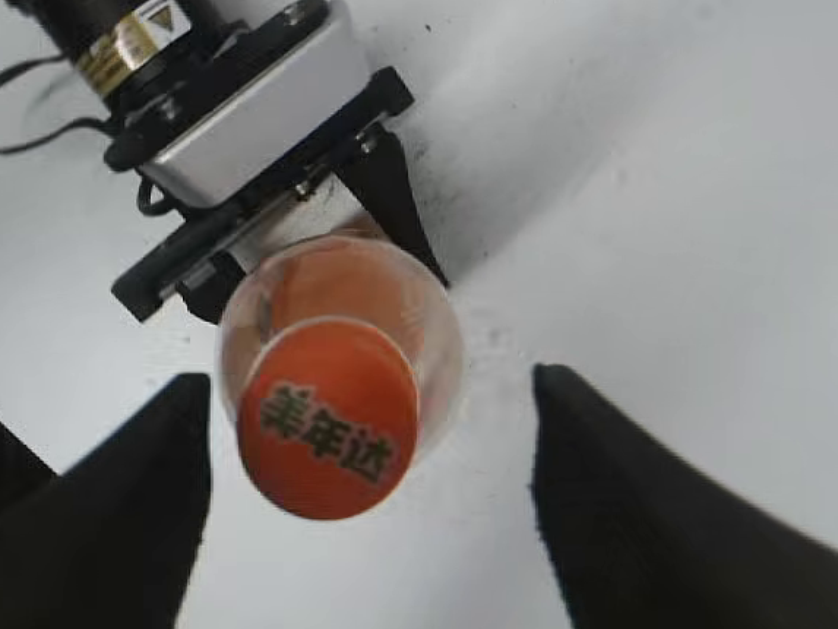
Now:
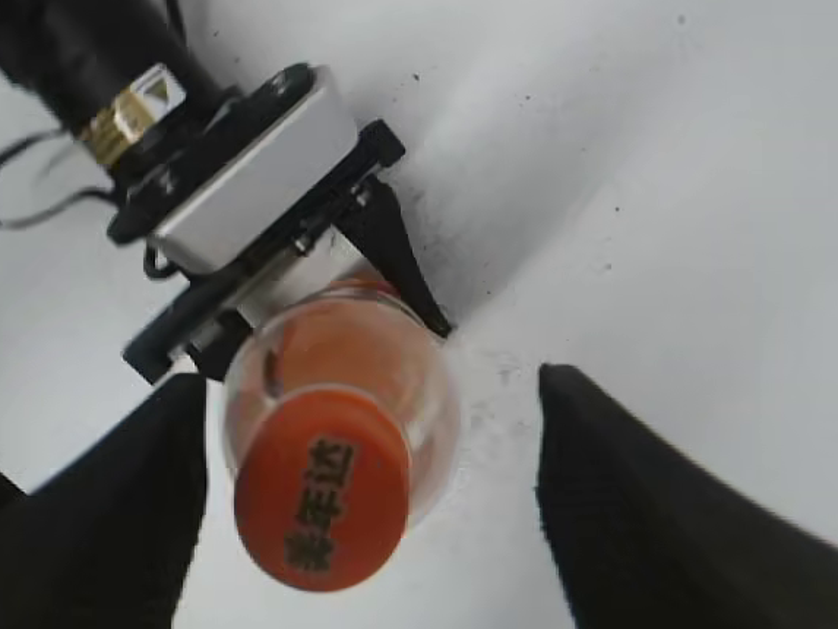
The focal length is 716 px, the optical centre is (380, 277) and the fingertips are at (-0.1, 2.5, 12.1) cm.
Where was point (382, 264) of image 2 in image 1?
[381, 216]
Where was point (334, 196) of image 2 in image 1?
[338, 141]
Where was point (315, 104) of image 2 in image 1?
[327, 39]
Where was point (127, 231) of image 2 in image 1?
[125, 158]
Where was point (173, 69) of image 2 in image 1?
out of view
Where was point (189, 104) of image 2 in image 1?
[194, 35]
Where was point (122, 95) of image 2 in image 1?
[125, 21]
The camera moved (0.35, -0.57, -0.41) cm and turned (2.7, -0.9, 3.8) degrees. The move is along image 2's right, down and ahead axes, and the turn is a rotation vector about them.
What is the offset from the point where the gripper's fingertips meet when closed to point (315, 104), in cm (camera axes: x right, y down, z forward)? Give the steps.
Match in image 1: (327, 39)
Lens distortion: small
Corrected for the turn = (327, 39) rotated by (-2.7, 0.9, -3.8) degrees = (325, 80)
Disparity in y = 80 − 104 = -24 px
Pixels from centre = 80 − 277 = -197 px
Depth = (focal length × move down − pixels from centre × move ahead) ÷ disparity = (716 × (-0.57) − (-197) × (-0.41)) ÷ (-24) = (-408.12 − 80.77) ÷ (-24) = -488.89 ÷ (-24) = 20.4 cm
Right of the camera = (x − centre x) × depth ÷ focal length = (315 − 380) × 20.4 ÷ 716 = -1.9 cm
Down from the camera = (y − centre y) × depth ÷ focal length = (104 − 277) × 20.4 ÷ 716 = -4.9 cm
Offset = (right, down, depth) − fingertips = (-1.9, -4.9, 20.4) − (-0.1, 2.5, 12.1) = (-1.8, -7.4, 8.3) cm
Would closing now pinch that exact spot? no
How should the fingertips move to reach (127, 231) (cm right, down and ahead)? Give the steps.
Match in image 1: (125, 158)
Lens distortion: small
Corrected for the turn = (125, 158) rotated by (-2.7, 0.9, -3.8) degrees = (133, 210)
Disparity in y = 210 − 231 = -21 px
Pixels from centre = 210 − 277 = -67 px
Depth = (focal length × move down − pixels from centre × move ahead) ÷ disparity = (716 × (-0.57) − (-67) × (-0.41)) ÷ (-21) = (-408.12 − 27.47) ÷ (-21) = -435.59 ÷ (-21) = 20.7 cm
Right of the camera = (x − centre x) × depth ÷ focal length = (127 − 380) × 20.7 ÷ 716 = -7.3 cm
Down from the camera = (y − centre y) × depth ÷ focal length = (231 − 277) × 20.7 ÷ 716 = -1.3 cm
Offset = (right, down, depth) − fingertips = (-7.3, -1.3, 20.7) − (-0.1, 2.5, 12.1) = (-7.2, -3.8, 8.6) cm
Would closing now pinch that exact spot? no
